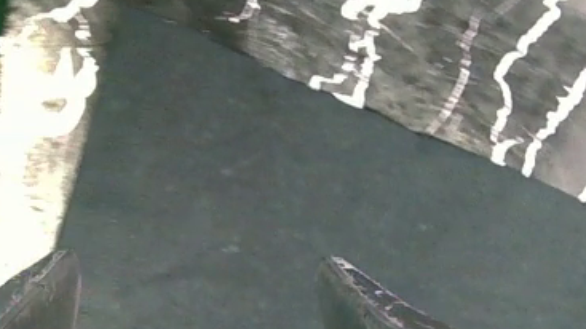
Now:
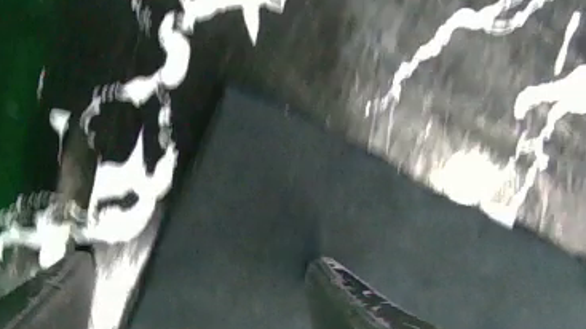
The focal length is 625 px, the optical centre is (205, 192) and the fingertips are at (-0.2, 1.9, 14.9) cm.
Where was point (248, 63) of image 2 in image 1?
out of view
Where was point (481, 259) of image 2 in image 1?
[338, 136]
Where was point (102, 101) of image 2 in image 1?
[34, 24]
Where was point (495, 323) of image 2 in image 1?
[359, 192]
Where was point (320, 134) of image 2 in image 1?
[200, 40]
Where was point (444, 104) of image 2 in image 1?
[291, 12]
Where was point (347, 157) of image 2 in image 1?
[222, 55]
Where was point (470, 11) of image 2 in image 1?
out of view
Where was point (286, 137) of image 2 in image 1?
[175, 43]
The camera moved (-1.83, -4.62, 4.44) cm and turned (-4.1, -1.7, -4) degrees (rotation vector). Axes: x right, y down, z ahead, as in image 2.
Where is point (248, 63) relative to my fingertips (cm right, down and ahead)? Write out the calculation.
In image 1: out of view, so can't triangulate
Depth ≈ 13.4 cm
Right of the camera = (x - centre x) × depth / focal length = (248 - 205) × 13.4 / 625 = 0.9 cm
Down from the camera = (y - centre y) × depth / focal length = (63 - 192) × 13.4 / 625 = -2.8 cm
From the fingertips = (right, down, depth) - fingertips = (0.9, -2.8, 13.4) - (-0.2, 1.9, 14.9) = (1.1, -4.7, -1.5) cm
Would closing now pinch that exact spot? no
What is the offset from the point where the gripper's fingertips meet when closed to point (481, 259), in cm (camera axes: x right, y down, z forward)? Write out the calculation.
In image 1: (338, 136)
Lens distortion: small
Corrected for the turn = (338, 136) rotated by (4.1, 1.7, 4) degrees = (364, 100)
Disparity in y = 100 - 259 = -159 px
Pixels from centre = 100 - 192 = -92 px
Depth = (focal length × move down - pixels from centre × move ahead) / disparity = (625 × (-4.62) - (-92) × 4.44) / (-159) = (-2887.5 - (-408.48)) / (-159) = -2479.02 / (-159) = 15.6 cm
Right of the camera = (x - centre x) × depth / focal length = (481 - 205) × 15.6 / 625 = 6.9 cm
Down from the camera = (y - centre y) × depth / focal length = (259 - 192) × 15.6 / 625 = 1.7 cm
From the fingertips = (right, down, depth) - fingertips = (6.9, 1.7, 15.6) - (-0.2, 1.9, 14.9) = (7.1, -0.2, 0.7) cm
Would closing now pinch that exact spot? no
